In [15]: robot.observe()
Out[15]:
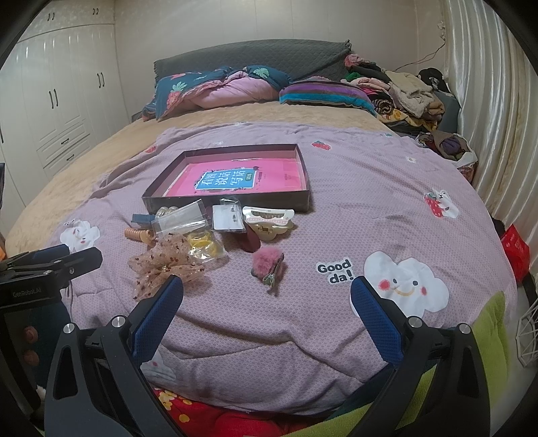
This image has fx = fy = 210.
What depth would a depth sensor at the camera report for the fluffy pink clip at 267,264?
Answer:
0.235 metres
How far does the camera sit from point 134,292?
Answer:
0.226 metres
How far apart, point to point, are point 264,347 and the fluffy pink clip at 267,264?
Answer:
0.096 metres
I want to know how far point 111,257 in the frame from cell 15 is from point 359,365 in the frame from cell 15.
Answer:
0.392 metres
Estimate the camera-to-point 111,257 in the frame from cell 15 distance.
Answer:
0.275 metres
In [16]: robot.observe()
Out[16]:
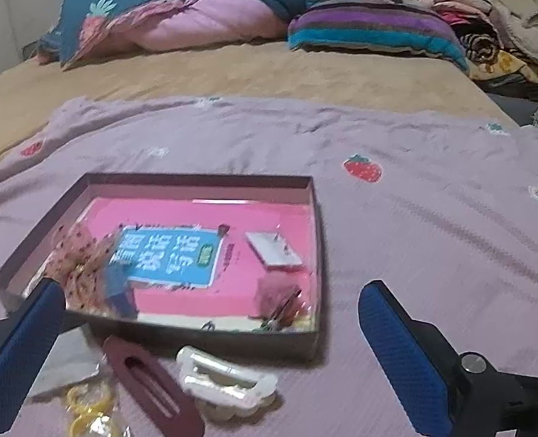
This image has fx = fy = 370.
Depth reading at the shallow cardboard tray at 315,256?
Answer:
0.346 metres
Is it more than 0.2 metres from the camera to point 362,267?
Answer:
Yes
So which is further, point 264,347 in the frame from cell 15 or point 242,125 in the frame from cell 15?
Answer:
Point 242,125 in the frame from cell 15
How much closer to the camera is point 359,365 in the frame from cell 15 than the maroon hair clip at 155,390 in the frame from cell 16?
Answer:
0.085 metres
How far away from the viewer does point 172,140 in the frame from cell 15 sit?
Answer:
0.656 metres
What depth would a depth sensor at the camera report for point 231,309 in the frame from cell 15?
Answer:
0.219 metres
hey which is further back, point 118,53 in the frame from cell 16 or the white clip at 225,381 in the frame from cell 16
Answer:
Point 118,53 in the frame from cell 16
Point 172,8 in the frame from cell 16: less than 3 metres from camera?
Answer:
Yes
